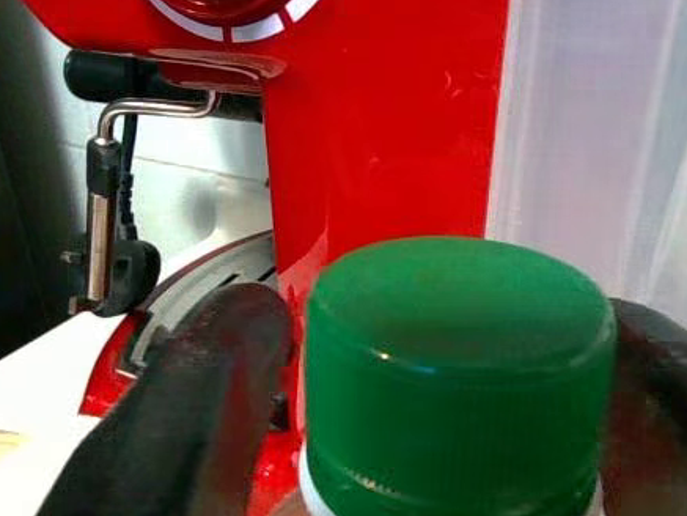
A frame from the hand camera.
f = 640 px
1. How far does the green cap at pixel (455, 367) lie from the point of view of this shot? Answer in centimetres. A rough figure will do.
Approximately 6 cm.
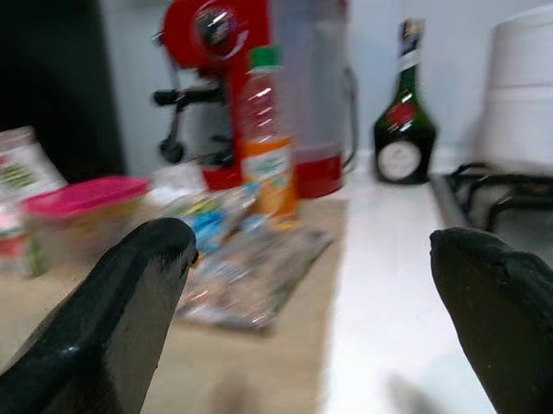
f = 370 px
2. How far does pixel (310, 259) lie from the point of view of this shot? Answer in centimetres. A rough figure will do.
Approximately 28 cm.
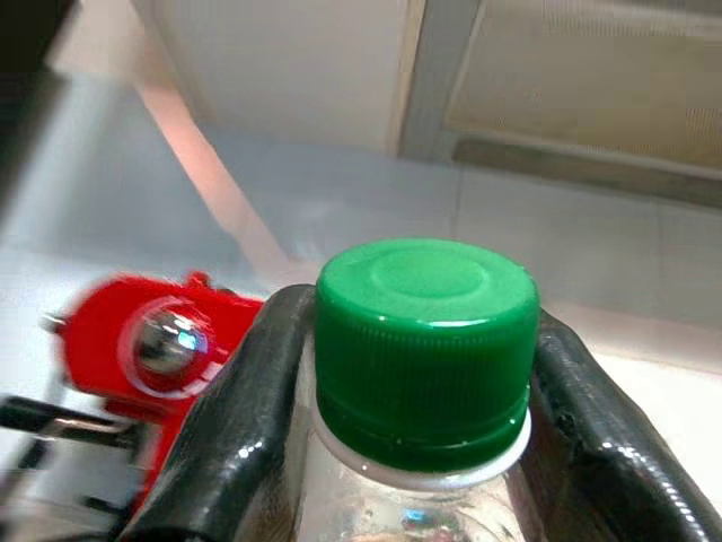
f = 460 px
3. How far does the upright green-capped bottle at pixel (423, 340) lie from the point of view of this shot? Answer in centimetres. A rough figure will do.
Approximately 5 cm.
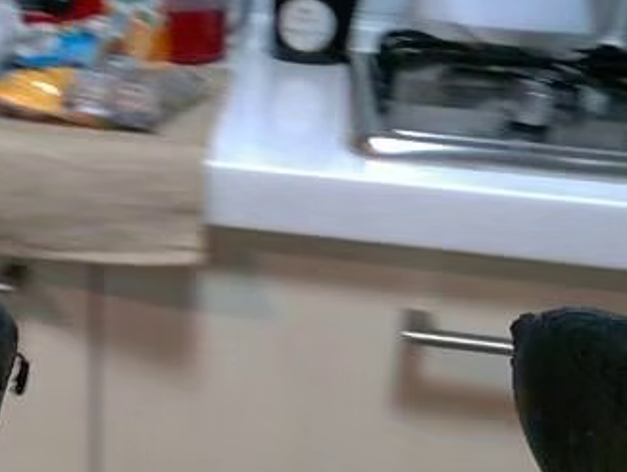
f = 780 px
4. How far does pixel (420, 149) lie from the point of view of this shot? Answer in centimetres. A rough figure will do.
Approximately 45 cm.
